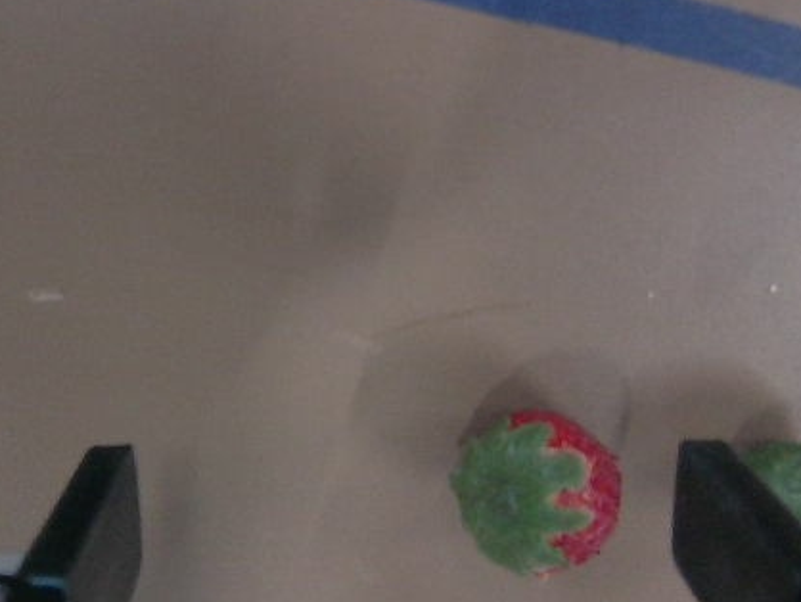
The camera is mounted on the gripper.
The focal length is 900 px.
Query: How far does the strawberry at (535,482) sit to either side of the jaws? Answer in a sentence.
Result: For the fingers to line up with the strawberry at (535,482), the hand should shift 24 millimeters right.
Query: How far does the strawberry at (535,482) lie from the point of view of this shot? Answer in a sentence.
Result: The depth at the strawberry at (535,482) is 164 millimeters.
